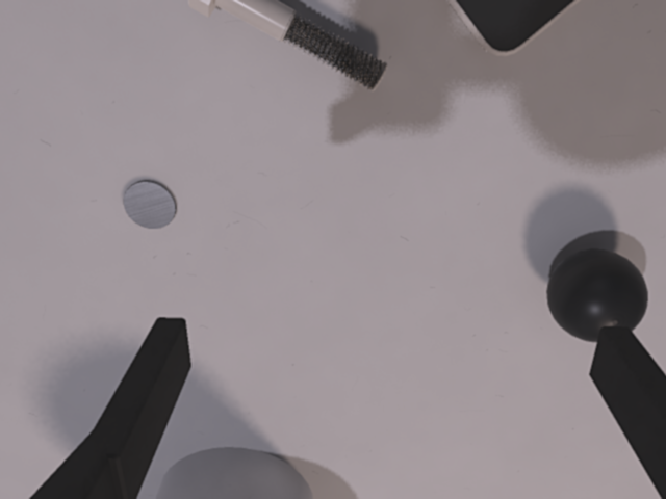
Of the coin near (x=150, y=204) and the bolt near (x=302, y=34), the one in front from the camera's view is the bolt.
Comparing how far pixel (x=178, y=167) and pixel (x=336, y=50) are from the camera, the nearer is pixel (x=336, y=50).
From the camera's viewpoint, the farther of the ball near (x=596, y=293) and pixel (x=360, y=436) is pixel (x=360, y=436).
Between pixel (x=234, y=419) and pixel (x=505, y=190), the object deeper in the scene is pixel (x=234, y=419).
